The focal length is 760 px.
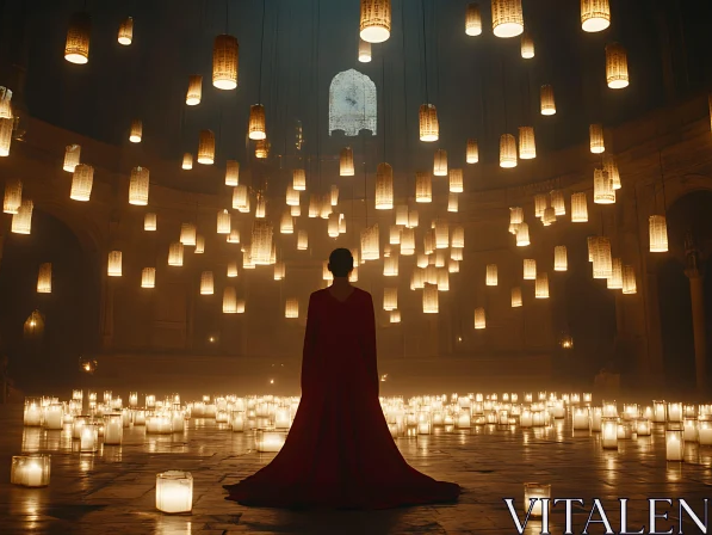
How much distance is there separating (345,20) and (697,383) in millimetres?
15095

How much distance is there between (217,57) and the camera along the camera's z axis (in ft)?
28.7

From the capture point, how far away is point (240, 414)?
9294 millimetres

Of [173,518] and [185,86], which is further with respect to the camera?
[185,86]

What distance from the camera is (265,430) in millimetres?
7465

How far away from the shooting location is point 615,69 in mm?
9999

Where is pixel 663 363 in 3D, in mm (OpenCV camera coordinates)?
(7521, 2347, 18774)

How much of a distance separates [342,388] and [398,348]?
1813 centimetres

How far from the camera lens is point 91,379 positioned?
19987 mm

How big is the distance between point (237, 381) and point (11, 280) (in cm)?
709

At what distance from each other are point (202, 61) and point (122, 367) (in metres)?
9.32

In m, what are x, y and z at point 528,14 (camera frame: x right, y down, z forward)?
(5.03, -7.34, 22.29)

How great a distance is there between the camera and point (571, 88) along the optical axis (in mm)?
21912

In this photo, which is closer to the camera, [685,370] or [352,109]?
[685,370]

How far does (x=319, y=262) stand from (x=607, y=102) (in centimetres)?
946

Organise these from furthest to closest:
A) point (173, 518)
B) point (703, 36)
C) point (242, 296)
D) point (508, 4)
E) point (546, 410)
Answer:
point (242, 296) > point (703, 36) > point (546, 410) > point (508, 4) > point (173, 518)

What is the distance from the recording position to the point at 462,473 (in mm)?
5886

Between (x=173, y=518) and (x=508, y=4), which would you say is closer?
(x=173, y=518)

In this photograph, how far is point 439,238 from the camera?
1566cm

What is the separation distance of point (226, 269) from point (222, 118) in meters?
4.74

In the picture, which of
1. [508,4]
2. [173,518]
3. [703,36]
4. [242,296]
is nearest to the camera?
[173,518]

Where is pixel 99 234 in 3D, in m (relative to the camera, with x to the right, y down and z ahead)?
(-7.03, -0.90, 20.85)

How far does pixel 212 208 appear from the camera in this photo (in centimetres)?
2284
